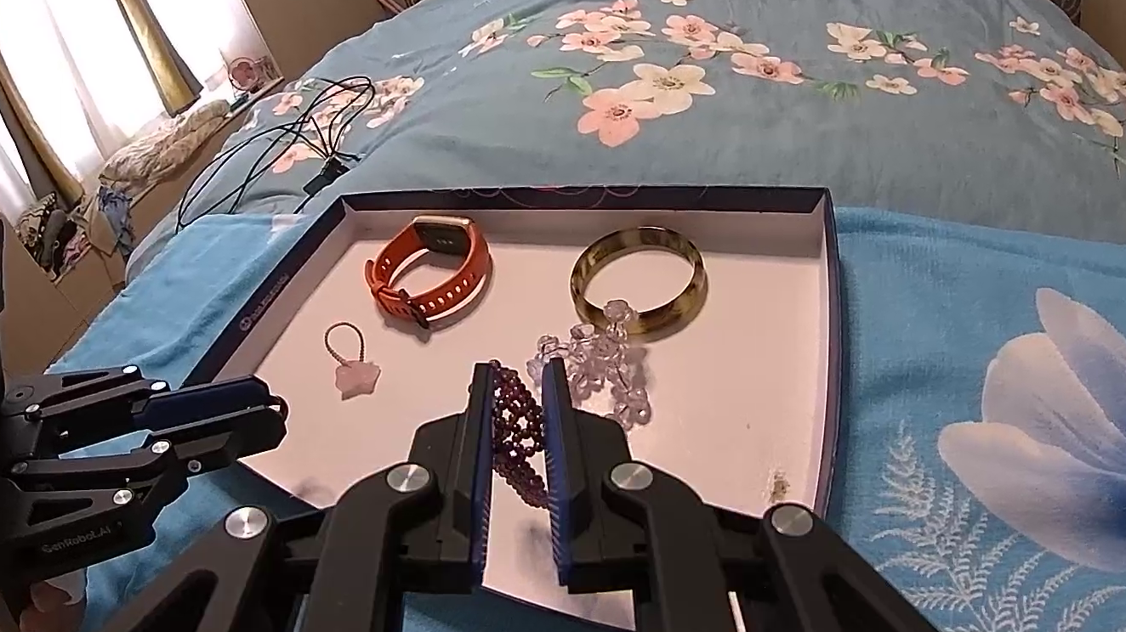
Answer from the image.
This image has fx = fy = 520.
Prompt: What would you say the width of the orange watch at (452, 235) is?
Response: 0.066 metres

